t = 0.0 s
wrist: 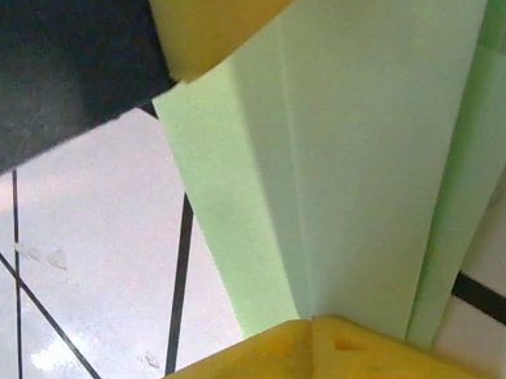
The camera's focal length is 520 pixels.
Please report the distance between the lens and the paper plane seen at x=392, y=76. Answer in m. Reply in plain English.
The depth is 0.070m.
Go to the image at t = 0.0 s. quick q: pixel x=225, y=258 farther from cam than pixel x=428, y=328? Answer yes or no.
yes
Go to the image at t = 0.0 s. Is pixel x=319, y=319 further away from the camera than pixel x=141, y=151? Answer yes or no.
no
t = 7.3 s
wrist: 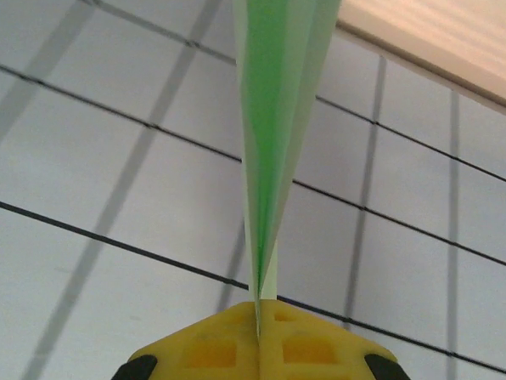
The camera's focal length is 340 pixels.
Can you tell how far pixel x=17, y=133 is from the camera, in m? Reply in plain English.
Approximately 0.245m.
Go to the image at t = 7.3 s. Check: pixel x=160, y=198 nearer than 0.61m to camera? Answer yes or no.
yes
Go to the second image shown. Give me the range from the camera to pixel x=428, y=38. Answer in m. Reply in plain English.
Approximately 0.396m.
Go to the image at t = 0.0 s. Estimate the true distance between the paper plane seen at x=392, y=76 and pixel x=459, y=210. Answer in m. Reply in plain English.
Roughly 0.021m in a straight line.
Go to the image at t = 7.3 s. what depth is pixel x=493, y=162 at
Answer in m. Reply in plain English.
0.381m.
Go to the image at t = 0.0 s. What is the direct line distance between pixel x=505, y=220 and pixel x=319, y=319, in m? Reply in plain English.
Around 0.036m.
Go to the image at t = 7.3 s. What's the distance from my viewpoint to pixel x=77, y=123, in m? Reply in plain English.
Its depth is about 0.261m.
